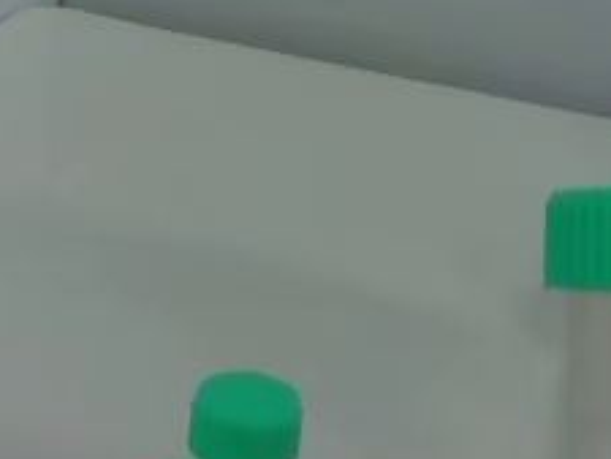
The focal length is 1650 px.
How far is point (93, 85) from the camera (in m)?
0.78
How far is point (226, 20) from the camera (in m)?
0.87
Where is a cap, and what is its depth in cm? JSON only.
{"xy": [248, 414], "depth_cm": 30.3}
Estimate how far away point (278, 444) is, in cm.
30.3
